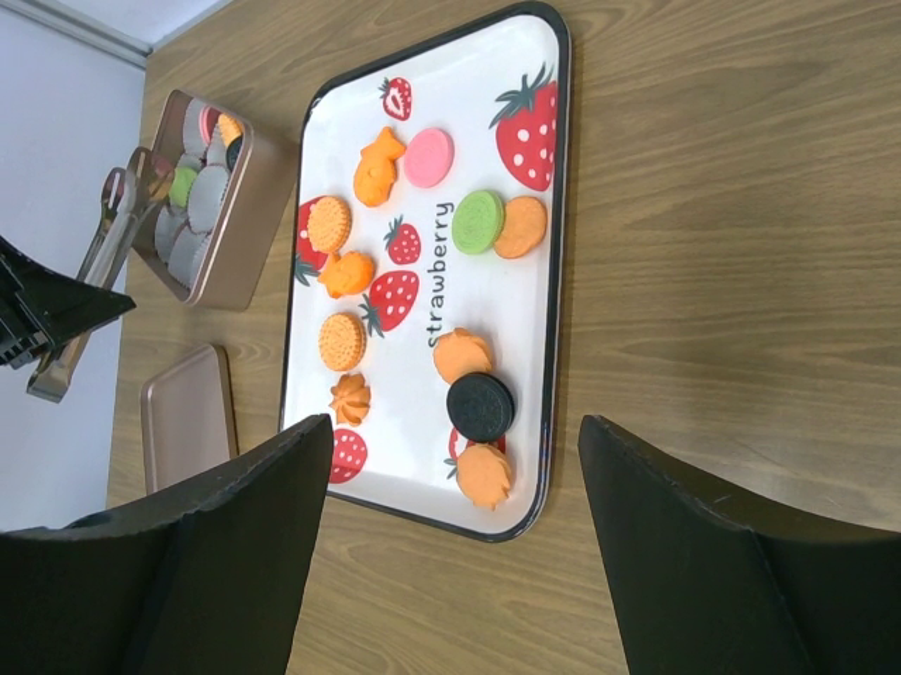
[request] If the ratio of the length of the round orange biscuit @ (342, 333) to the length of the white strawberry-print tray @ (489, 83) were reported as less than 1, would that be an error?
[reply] no
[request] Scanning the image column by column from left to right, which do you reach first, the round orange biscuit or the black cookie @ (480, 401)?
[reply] the round orange biscuit
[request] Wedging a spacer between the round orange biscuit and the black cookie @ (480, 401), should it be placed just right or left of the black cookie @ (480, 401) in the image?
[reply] left
